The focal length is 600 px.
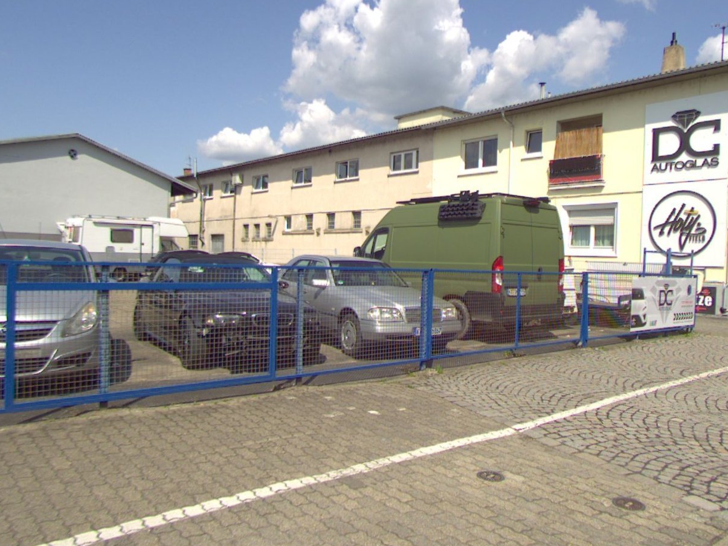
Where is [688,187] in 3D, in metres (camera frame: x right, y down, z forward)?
(9.97, -2.53, 18.42)

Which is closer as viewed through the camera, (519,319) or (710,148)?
(519,319)

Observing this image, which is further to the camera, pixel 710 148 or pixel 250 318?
pixel 710 148

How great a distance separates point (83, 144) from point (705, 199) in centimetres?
2899

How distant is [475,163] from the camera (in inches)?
1007

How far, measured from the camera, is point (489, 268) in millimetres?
8431

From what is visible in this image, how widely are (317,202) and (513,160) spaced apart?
1300 cm

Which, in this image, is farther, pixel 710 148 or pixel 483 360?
pixel 710 148

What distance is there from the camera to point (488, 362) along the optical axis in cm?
841

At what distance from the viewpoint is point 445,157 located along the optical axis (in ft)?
85.6

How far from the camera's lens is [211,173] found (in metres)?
43.0

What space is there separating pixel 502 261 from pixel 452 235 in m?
1.13

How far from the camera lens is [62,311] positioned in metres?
5.69

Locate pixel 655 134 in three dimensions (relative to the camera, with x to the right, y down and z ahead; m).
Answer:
(9.36, -4.26, 19.23)

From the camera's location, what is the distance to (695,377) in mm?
7811

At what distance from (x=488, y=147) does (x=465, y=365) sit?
72.2 ft

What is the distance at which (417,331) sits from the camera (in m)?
8.05

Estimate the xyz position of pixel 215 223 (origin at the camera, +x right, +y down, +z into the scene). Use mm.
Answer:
(-10497, -3349, 42457)

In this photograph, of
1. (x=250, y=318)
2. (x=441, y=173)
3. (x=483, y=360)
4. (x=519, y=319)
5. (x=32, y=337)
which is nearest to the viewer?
(x=32, y=337)

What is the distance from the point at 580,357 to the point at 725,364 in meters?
2.12

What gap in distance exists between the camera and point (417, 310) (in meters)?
7.65

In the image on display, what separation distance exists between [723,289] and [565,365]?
39.9 ft

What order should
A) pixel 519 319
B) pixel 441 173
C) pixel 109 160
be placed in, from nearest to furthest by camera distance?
pixel 519 319
pixel 441 173
pixel 109 160
